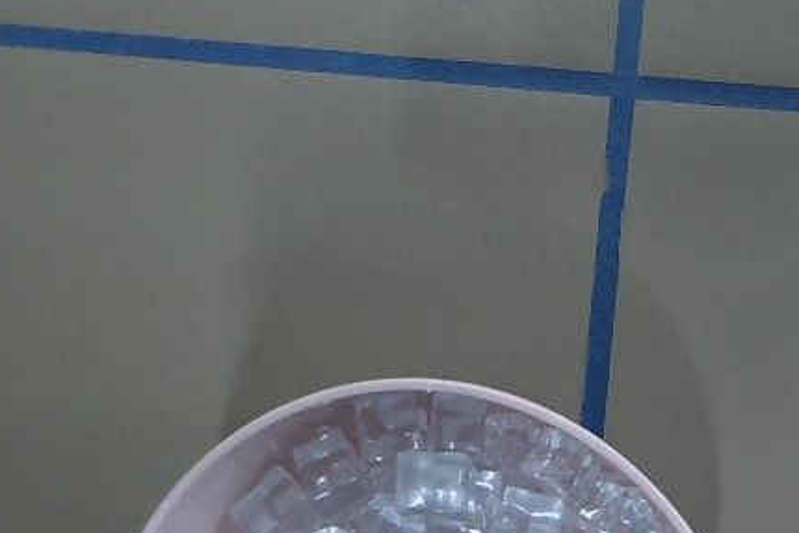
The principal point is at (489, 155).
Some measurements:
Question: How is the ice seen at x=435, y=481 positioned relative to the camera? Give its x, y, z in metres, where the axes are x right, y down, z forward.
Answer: -0.018, 0.110, 0.288

